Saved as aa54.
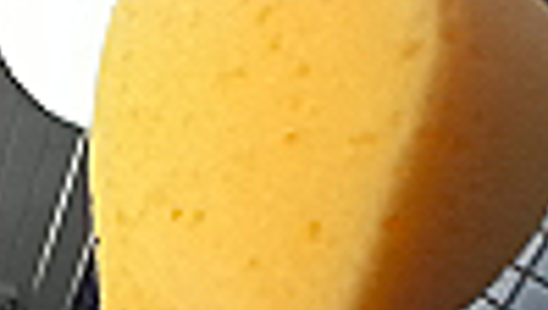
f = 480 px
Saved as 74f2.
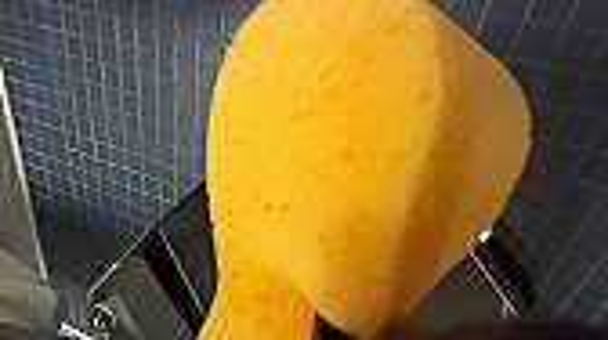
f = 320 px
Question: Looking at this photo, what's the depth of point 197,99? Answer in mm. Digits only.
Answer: 671

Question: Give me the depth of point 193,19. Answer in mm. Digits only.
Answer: 603

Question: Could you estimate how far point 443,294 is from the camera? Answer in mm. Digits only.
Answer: 303

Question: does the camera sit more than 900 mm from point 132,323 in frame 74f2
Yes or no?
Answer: No

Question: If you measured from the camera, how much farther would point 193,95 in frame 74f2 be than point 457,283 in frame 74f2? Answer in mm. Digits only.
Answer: 376

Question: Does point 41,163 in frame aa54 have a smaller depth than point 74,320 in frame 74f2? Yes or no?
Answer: Yes

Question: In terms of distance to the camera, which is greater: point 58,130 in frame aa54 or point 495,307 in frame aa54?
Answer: point 58,130 in frame aa54

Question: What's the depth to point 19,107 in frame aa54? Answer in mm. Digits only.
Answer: 904

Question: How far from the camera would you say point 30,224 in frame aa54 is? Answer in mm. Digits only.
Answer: 1023

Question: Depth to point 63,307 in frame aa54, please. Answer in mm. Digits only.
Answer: 1173

